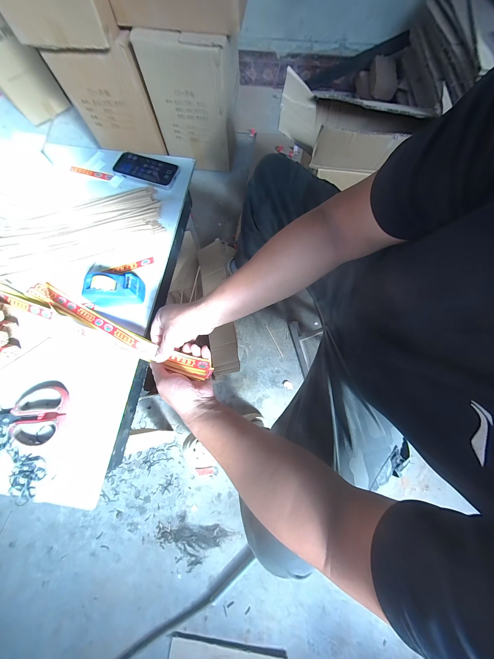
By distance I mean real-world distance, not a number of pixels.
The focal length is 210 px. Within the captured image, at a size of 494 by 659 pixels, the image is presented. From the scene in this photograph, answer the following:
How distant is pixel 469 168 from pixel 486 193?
0.98 inches

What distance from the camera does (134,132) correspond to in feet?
3.223

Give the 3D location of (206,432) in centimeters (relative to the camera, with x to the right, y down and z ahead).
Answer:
(-5.9, 15.0, 31.2)

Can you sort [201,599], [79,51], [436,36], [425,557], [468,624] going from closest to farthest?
[468,624]
[425,557]
[201,599]
[79,51]
[436,36]

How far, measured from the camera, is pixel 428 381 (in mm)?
210

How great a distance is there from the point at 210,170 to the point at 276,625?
1.753 meters

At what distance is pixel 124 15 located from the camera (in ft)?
2.350

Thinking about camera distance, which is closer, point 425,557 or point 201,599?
point 425,557

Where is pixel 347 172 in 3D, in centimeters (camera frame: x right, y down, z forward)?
(27.7, -43.2, 58.9)

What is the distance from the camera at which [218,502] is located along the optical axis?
2.345ft

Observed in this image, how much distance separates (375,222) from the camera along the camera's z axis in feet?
0.794

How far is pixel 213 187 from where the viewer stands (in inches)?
41.13

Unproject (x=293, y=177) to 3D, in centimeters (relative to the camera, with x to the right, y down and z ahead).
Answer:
(9.9, -32.2, 45.5)

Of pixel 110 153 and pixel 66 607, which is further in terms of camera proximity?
pixel 66 607

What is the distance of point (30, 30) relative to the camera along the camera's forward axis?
2.319ft

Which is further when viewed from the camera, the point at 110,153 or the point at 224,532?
the point at 224,532

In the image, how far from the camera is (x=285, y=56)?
114.2 centimetres

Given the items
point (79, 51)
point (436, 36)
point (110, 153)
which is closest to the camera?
point (110, 153)

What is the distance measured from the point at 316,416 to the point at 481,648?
0.882 ft

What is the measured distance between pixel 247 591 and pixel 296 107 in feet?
4.653

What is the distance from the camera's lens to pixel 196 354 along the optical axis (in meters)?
0.409

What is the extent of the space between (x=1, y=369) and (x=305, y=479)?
57.6 centimetres

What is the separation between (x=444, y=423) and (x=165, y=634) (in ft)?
3.191
